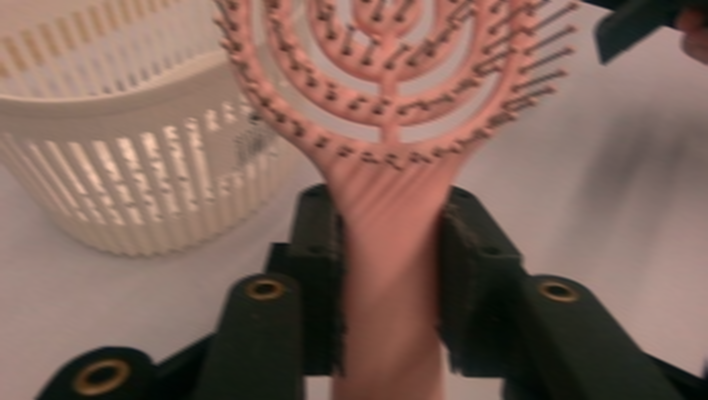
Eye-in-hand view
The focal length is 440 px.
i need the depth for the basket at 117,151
Estimated at 15.6 cm.
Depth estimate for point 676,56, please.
Its depth is about 39.6 cm.
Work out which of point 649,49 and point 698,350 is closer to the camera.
That would be point 698,350.
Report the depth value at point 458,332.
About 7.9 cm.
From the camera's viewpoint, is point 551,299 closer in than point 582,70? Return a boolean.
True
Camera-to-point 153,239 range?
Depth: 20.4 cm.
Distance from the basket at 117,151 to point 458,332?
~13.5 cm
